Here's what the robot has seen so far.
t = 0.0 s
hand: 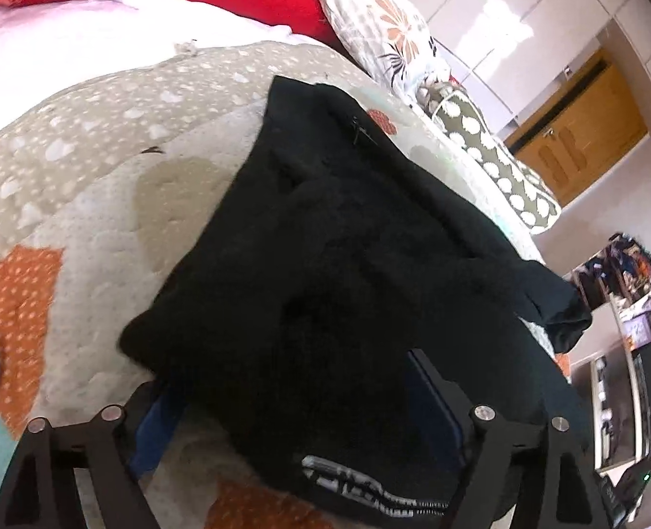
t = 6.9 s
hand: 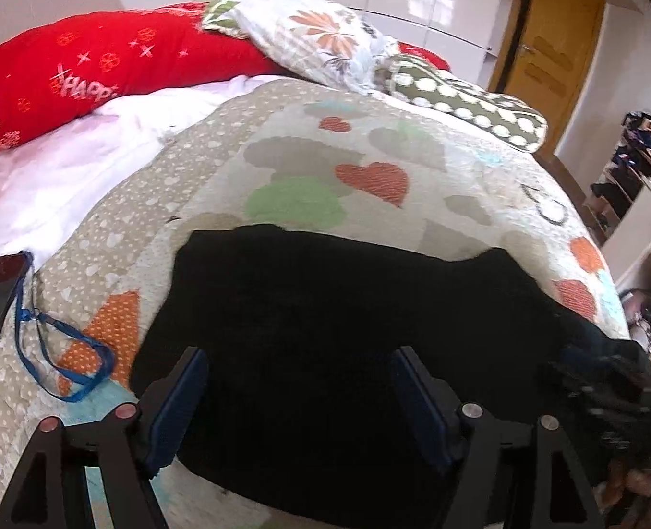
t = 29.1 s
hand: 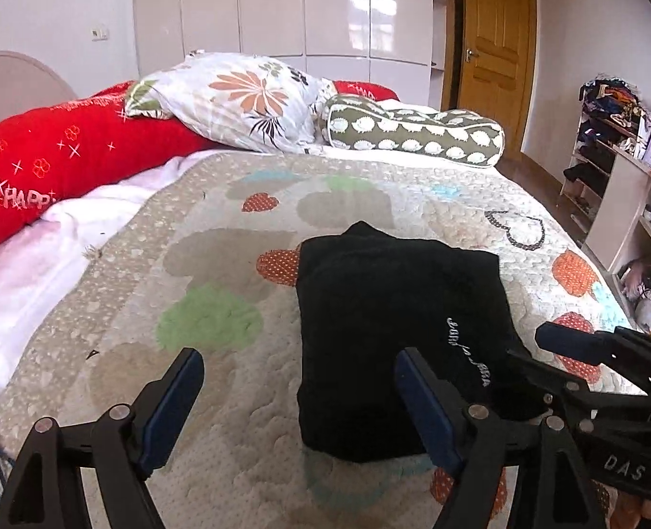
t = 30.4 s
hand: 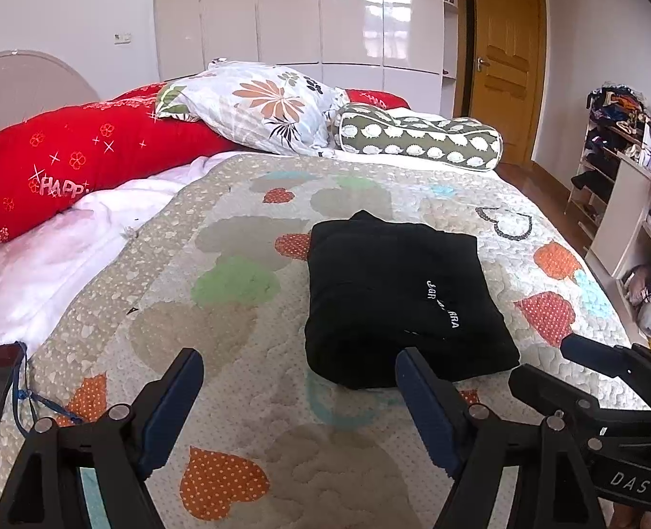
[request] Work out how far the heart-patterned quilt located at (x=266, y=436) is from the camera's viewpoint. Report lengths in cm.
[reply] 18.1
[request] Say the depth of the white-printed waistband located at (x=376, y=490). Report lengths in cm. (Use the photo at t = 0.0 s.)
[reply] 9.0
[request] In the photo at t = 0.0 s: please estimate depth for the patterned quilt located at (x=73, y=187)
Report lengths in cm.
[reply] 10.4
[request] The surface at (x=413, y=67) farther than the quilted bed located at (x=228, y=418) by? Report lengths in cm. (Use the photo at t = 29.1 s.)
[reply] 147.3
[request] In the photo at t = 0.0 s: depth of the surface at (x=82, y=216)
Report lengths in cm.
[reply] 10.2
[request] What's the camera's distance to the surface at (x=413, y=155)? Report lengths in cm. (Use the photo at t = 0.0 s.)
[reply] 33.7
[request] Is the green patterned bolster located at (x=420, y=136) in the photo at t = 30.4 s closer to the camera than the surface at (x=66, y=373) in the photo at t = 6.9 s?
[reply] no
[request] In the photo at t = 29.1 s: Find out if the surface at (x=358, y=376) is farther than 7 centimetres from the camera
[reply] yes
